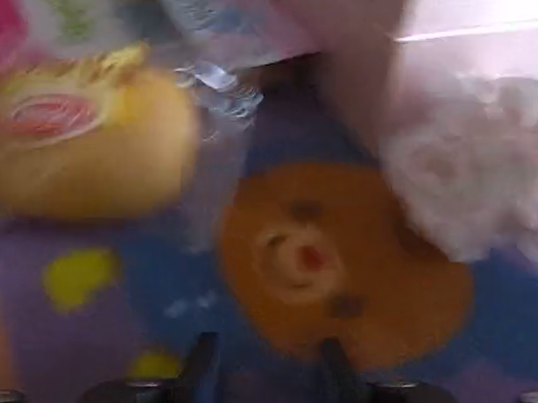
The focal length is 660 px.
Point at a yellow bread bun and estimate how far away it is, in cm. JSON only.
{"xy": [91, 141], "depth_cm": 18.0}
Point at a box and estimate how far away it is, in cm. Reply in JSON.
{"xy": [393, 42], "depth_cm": 20.4}
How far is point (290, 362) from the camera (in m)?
0.173
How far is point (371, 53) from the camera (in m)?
0.218
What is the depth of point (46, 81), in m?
0.185
